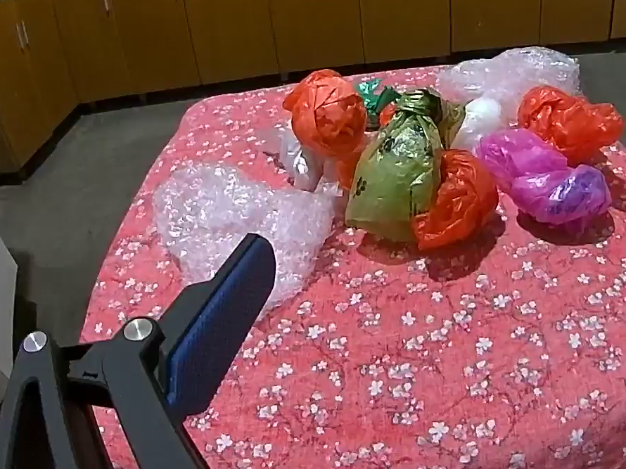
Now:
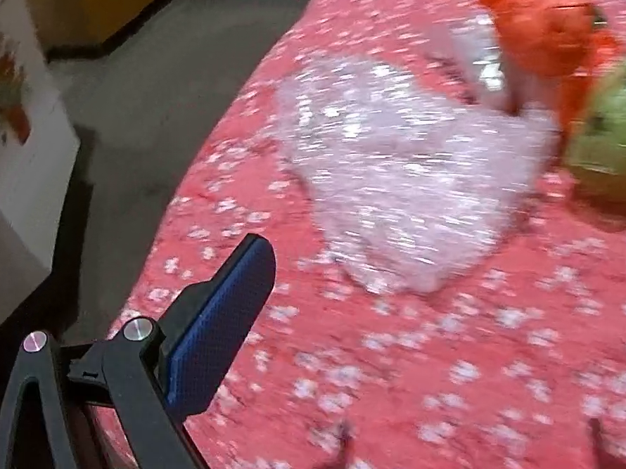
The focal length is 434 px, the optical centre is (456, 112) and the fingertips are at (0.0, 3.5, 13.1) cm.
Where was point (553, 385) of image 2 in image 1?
[346, 375]
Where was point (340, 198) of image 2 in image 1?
[200, 266]
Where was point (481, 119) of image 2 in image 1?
[285, 197]
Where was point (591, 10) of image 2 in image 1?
[357, 98]
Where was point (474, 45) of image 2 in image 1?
[286, 141]
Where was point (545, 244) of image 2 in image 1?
[341, 279]
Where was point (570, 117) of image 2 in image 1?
[347, 184]
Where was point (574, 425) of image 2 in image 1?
[362, 402]
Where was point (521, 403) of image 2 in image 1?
[324, 389]
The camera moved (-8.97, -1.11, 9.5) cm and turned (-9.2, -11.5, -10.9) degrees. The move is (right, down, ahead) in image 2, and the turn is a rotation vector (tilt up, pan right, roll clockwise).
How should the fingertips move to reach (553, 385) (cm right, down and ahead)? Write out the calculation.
Match in image 1: (346, 375)
Lens distortion: too large to triangulate
Depth ≈ 16.2 cm
Right of the camera ≈ 4.3 cm
Down from the camera ≈ 12.2 cm
From the fingertips = (right, down, depth) - fingertips = (4.3, 12.2, 16.2) - (0.0, 3.5, 13.1) = (4.3, 8.7, 3.1) cm
Between the fingers? no
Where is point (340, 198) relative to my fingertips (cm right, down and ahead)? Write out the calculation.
Match in image 1: (200, 266)
Lens distortion: too large to triangulate
Depth ≈ 23.8 cm
Right of the camera ≈ -6.6 cm
Down from the camera ≈ 4.9 cm
From the fingertips = (right, down, depth) - fingertips = (-6.6, 4.9, 23.8) - (0.0, 3.5, 13.1) = (-6.6, 1.4, 10.7) cm
Between the fingers? no
